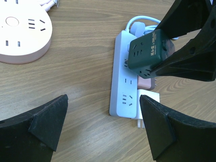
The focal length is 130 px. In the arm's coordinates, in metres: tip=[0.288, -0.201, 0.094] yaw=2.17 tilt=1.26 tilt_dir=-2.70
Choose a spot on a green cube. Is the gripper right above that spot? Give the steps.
Green cube: at (150, 54)
Going straight down, the gripper lands at: (82, 107)
Offset right in the image ≈ 0.065 m
Offset up in the image ≈ 0.066 m
Image right, in the arm's axes = (cos(yaw), sin(yaw)) = (cos(2.17), sin(2.17)) = (-0.564, 0.826)
Image up, in the arm's axes = (-sin(yaw), cos(yaw)) = (-0.826, -0.564)
Move = offset right × image right + offset up × image up = 0.065 × (-0.564, 0.826) + 0.066 × (-0.826, -0.564) = (-0.091, 0.016) m
New position = tip + move = (0.288, -0.201) + (-0.091, 0.016) = (0.197, -0.185) m
Length of the move = √((-0.091)² + 0.016²) = 0.092 m
Lined up (within 0.02 m)? 0.092 ≥ 0.02, so no
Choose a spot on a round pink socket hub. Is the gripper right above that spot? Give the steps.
Round pink socket hub: at (20, 33)
Going straight down, the gripper lands at: (82, 107)
Offset right in the image ≈ -0.102 m
Offset up in the image ≈ 0.088 m
Image right, in the arm's axes = (cos(yaw), sin(yaw)) = (cos(2.17), sin(2.17)) = (-0.564, 0.826)
Image up, in the arm's axes = (-sin(yaw), cos(yaw)) = (-0.826, -0.564)
Move = offset right × image right + offset up × image up = -0.102 × (-0.564, 0.826) + 0.088 × (-0.826, -0.564) = (-0.015, -0.134) m
New position = tip + move = (0.288, -0.201) + (-0.015, -0.134) = (0.273, -0.335) m
Length of the move = √((-0.015)² + (-0.134)²) = 0.135 m
Lined up (within 0.02 m)? 0.135 ≥ 0.02, so no
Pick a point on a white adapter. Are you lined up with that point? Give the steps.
White adapter: at (152, 95)
Going straight down, the gripper lands at: (82, 107)
Offset right in the image ≈ 0.133 m
Offset up in the image ≈ 0.029 m
Image right, in the arm's axes = (cos(yaw), sin(yaw)) = (cos(2.17), sin(2.17)) = (-0.564, 0.826)
Image up, in the arm's axes = (-sin(yaw), cos(yaw)) = (-0.826, -0.564)
Move = offset right × image right + offset up × image up = 0.133 × (-0.564, 0.826) + 0.029 × (-0.826, -0.564) = (-0.099, 0.094) m
New position = tip + move = (0.288, -0.201) + (-0.099, 0.094) = (0.189, -0.107) m
Length of the move = √((-0.099)² + 0.094²) = 0.137 m
Lined up (within 0.02 m)? 0.137 ≥ 0.02, so no
